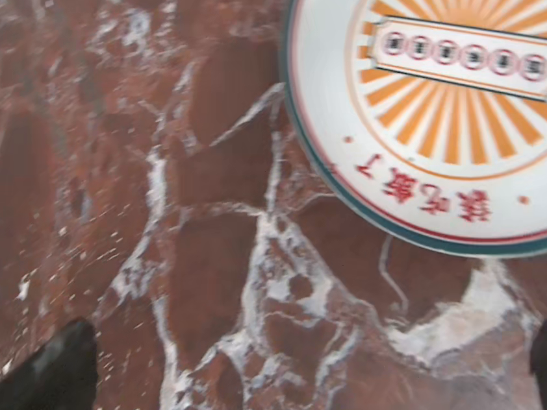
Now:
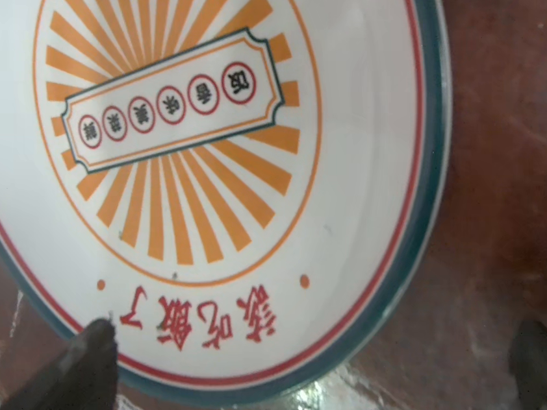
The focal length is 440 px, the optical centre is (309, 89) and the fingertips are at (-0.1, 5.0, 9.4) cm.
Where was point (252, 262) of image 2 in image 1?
[481, 175]
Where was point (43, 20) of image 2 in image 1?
out of view
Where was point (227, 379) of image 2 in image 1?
[436, 233]
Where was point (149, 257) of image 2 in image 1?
[394, 139]
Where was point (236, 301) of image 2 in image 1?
[457, 193]
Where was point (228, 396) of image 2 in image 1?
[435, 242]
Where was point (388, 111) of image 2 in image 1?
out of view
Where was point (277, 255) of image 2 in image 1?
[505, 178]
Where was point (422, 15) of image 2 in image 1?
out of view
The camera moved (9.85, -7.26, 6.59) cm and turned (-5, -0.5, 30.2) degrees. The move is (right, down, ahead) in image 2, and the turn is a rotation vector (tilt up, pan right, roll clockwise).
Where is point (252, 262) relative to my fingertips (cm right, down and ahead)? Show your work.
Match in image 1: (481, 175)
Lens distortion: small
Corrected for the turn = (481, 175) rotated by (5, 0.5, -30.2) degrees = (495, 39)
Parallax in x = 495 − 252 = 243 px
Pixels from centre = 495 − 309 = 186 px
Depth = (focal length × move right − pixels from centre × move ahead) ÷ parallax = (440 × 9.85 − 186 × 6.59) ÷ 243 = (4334 − 1225.74) ÷ 243 = 3108.26 ÷ 243 = 12.8 cm
Right of the camera ≈ -1.7 cm
Down from the camera ≈ 4.7 cm
From the fingertips = (right, down, depth) − fingertips = (-1.7, 4.7, 12.8) − (-0.1, 5.0, 9.4) = (-1.6, -0.3, 3.4) cm
Would closing now pinch that exact spot? no
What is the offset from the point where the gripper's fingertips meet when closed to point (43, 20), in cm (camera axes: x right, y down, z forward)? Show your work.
Match in image 1: out of view, so can't triangulate
Depth by eye ≈ 15.1 cm
Right of the camera = (x − centre x) × depth ÷ focal length = (43 − 309) × 15.1 ÷ 440 = -9.1 cm
Down from the camera = (y − centre y) × depth ÷ focal length = (20 − 89) × 15.1 ÷ 440 = -2.4 cm
From the fingertips = (right, down, depth) − fingertips = (-9.1, -2.4, 15.1) − (-0.1, 5.0, 9.4) = (-9.0, -7.4, 5.7) cm
Would closing now pinch that exact spot? no
